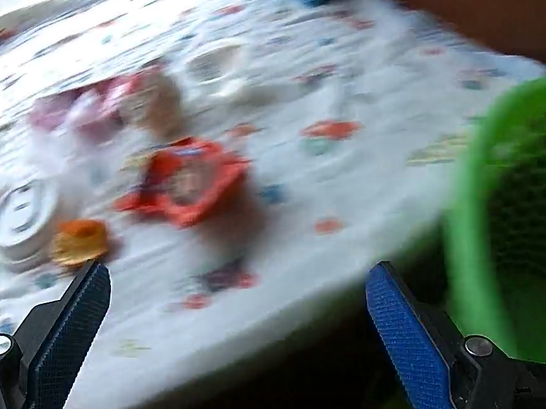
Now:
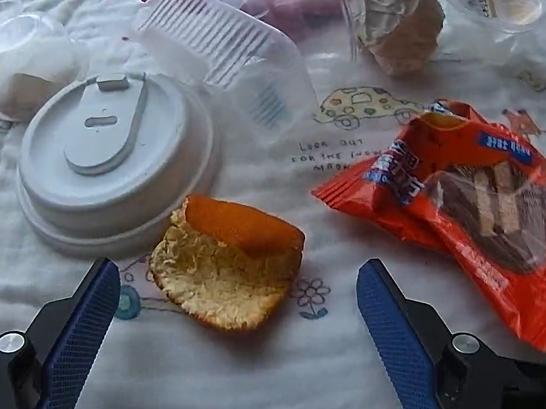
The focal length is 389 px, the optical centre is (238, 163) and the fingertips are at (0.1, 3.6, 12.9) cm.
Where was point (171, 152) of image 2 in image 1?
[54, 209]
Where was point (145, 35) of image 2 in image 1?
[36, 158]
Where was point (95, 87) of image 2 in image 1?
[17, 192]
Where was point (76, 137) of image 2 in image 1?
[12, 216]
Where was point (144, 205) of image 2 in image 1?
[46, 234]
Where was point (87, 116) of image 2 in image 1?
[15, 206]
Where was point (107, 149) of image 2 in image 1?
[27, 217]
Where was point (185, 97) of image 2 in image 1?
[57, 183]
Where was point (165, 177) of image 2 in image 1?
[53, 220]
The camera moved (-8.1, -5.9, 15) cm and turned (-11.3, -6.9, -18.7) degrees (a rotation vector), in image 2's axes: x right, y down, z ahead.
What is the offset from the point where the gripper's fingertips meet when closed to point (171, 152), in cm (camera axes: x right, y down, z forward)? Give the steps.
Same point in image 1: (54, 209)
Lens distortion: significant, but it mostly cancels in the depth
Without the rotation = (54, 209) rotated by (11.3, 6.9, 18.7) degrees = (114, 81)
Disparity in y = 81 − 152 = -71 px
Pixels from centre = 81 − 163 = -82 px
Depth = (focal length × move down − pixels from centre × move ahead) ÷ disparity = (389 × (-5.9) − (-82) × 15) ÷ (-71) = (-2295.1 − (-1230)) ÷ (-71) = -1065.1 ÷ (-71) = 15.0 cm
Right of the camera = (x − centre x) × depth ÷ focal length = (171 − 238) × 15.0 ÷ 389 = -2.6 cm
Down from the camera = (y − centre y) × depth ÷ focal length = (152 − 163) × 15.0 ÷ 389 = -0.4 cm
Offset = (right, down, depth) − fingertips = (-2.6, -0.4, 15.0) − (0.1, 3.6, 12.9) = (-2.7, -4.0, 2.1) cm
If I closed now, would that point be between the fingertips? no
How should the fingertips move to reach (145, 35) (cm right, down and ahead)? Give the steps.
Same point in image 1: (36, 158)
Lens distortion: too large to triangulate
Depth ≈ 15.4 cm
Right of the camera ≈ -3.9 cm
Down from the camera ≈ -5.4 cm
Offset = (right, down, depth) − fingertips = (-3.9, -5.4, 15.4) − (0.1, 3.6, 12.9) = (-4.0, -9.0, 2.5) cm
If I closed now, would that point be between the fingertips? no
